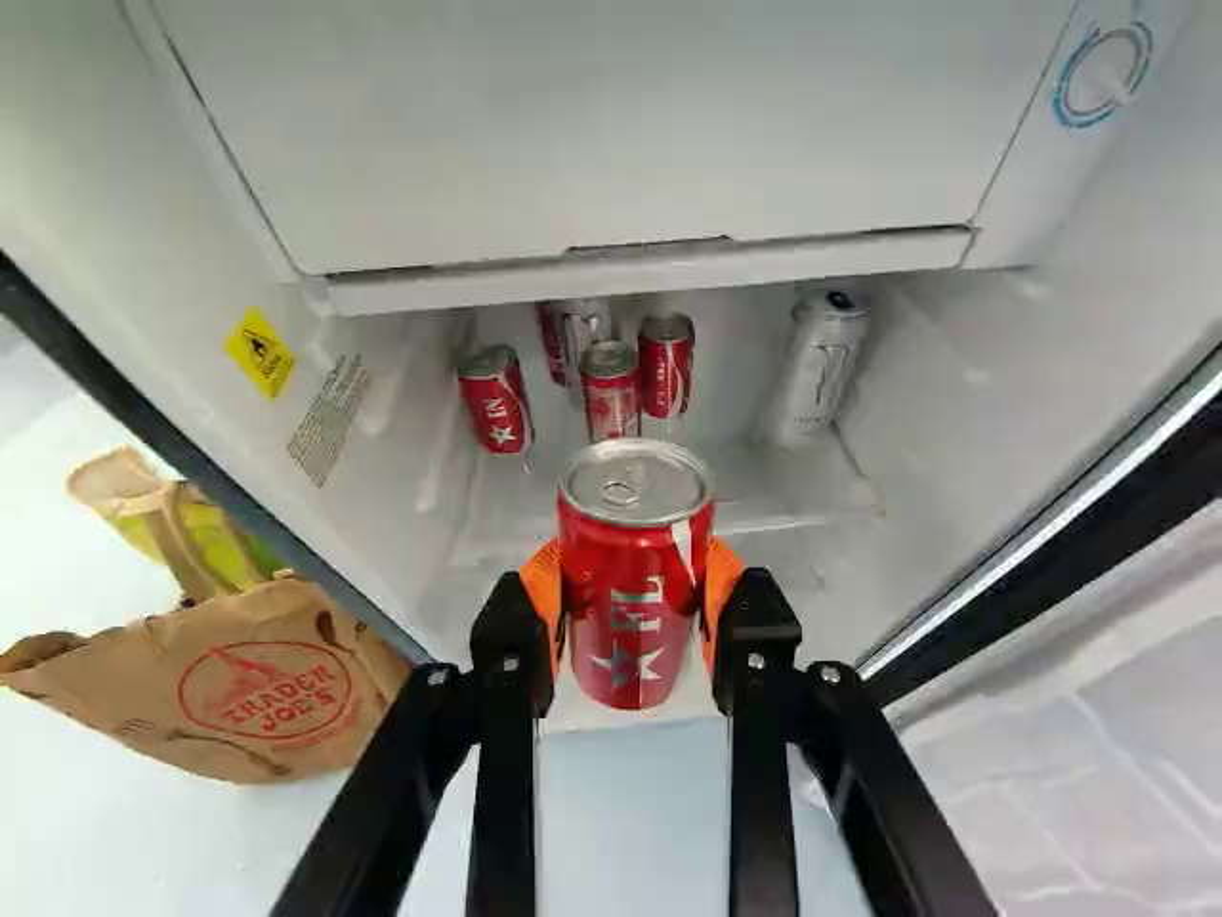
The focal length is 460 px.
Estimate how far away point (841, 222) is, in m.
0.218
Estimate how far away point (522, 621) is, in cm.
13.8
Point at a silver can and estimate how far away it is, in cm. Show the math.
Position in the image: (820, 365)
Edge pixels: (794, 447), (839, 289)
Size in the image = √((839 − 794)² + (447 − 289)²) = 164 px
True size ≈ 15.7 cm
Depth = focal length × true size / size in the image = 460 × 15.7 / 164 = 44.0 cm
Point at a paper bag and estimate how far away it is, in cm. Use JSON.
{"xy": [270, 677], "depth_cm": 53.9}
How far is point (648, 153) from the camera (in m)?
0.185
